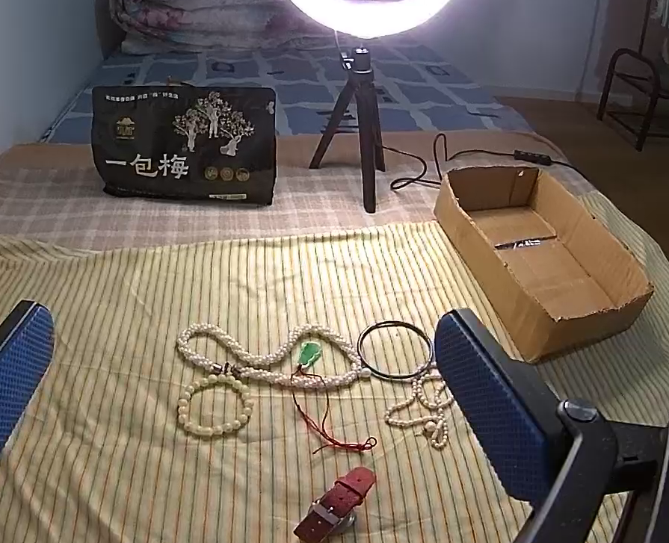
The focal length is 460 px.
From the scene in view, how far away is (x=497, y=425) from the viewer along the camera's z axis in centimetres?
8.9

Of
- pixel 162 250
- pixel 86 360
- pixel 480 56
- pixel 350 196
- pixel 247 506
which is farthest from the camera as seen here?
pixel 480 56

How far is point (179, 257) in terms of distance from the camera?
0.480 m

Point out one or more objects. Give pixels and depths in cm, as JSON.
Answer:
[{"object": "beads", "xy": [215, 404], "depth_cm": 35.7}, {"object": "sheet", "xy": [118, 303], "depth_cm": 41.6}]

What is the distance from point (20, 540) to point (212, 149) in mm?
465

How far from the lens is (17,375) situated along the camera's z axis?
83 mm

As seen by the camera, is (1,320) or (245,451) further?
(1,320)

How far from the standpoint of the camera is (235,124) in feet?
1.700

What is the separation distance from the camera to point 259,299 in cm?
45.1

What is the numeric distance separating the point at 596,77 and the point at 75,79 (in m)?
2.389

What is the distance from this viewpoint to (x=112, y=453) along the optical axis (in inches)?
12.00

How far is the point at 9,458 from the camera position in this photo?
27.2 centimetres

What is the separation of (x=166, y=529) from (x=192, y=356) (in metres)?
0.156

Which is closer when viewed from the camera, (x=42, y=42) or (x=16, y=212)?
(x=16, y=212)

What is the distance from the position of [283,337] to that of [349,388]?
0.080 meters

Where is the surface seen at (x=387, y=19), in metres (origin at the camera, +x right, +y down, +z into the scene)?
(0.074, -0.291, 0.487)

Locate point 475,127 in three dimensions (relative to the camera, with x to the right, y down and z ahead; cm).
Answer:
(29.1, -27.2, 86.2)

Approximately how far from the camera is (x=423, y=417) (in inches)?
14.40
